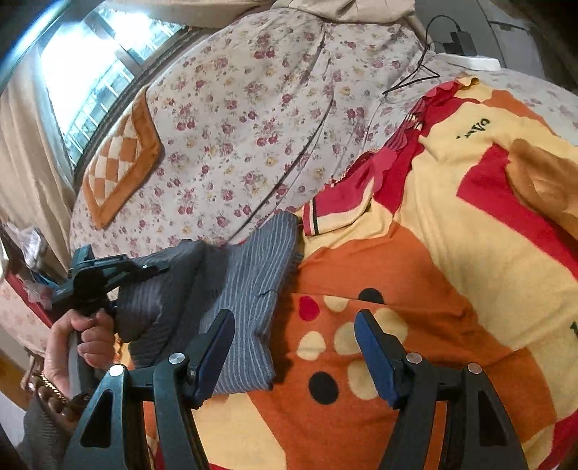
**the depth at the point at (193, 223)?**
49.6 cm

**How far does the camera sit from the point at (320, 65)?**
36.0 cm

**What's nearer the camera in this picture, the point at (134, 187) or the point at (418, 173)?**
the point at (418, 173)

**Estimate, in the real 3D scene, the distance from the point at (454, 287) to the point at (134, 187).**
70.6 cm

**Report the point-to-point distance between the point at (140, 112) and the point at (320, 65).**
47.8 cm

